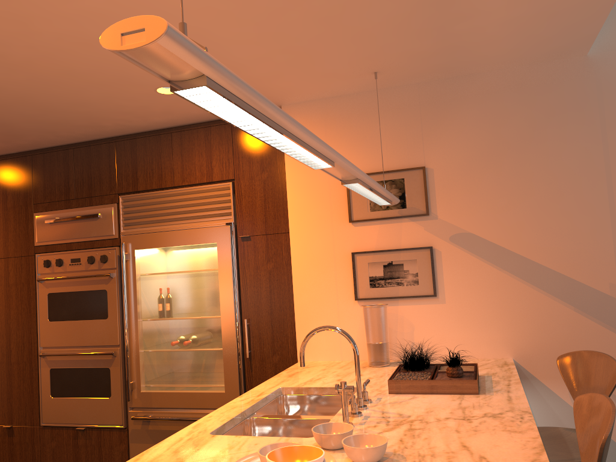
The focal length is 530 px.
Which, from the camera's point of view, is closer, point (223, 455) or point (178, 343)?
point (223, 455)

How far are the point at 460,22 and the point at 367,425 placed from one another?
1829mm

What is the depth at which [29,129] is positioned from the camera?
3.70 m

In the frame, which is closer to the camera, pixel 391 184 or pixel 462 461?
pixel 462 461

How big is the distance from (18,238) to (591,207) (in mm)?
4050

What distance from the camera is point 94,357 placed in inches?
154

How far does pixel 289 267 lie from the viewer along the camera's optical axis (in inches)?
138

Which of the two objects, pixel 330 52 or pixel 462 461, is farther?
pixel 330 52

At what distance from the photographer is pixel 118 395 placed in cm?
384

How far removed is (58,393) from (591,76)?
4.17 meters

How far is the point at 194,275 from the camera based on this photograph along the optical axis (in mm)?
3721

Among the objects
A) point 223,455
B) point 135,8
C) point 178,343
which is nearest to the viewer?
point 223,455

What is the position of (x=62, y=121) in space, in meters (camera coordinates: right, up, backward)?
(-1.64, 0.73, -3.56)

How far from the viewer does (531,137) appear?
307 cm

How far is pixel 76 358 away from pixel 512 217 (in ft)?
10.5

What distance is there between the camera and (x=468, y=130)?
125 inches

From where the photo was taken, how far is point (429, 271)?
318cm

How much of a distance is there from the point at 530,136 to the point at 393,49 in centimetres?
99

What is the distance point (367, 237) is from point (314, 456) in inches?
83.6

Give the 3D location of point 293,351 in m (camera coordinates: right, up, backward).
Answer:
(-0.09, -0.78, -3.47)

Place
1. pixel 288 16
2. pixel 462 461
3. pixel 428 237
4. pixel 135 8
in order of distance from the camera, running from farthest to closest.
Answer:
pixel 428 237 > pixel 288 16 > pixel 135 8 > pixel 462 461

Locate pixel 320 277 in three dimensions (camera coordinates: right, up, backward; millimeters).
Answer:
(82, -297, -3402)

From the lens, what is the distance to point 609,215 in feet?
9.60
